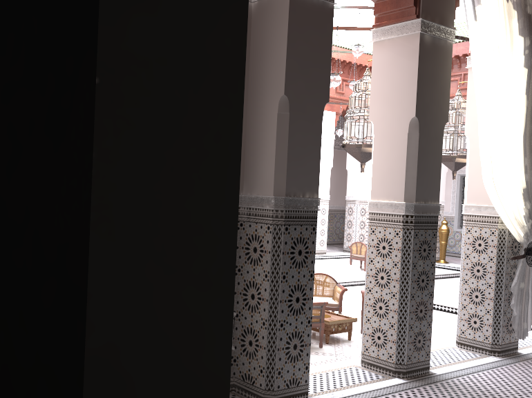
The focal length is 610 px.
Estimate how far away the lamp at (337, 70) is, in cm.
359.7
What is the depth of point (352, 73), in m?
5.713
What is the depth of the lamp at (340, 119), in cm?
660.7
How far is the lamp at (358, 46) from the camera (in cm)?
436.4
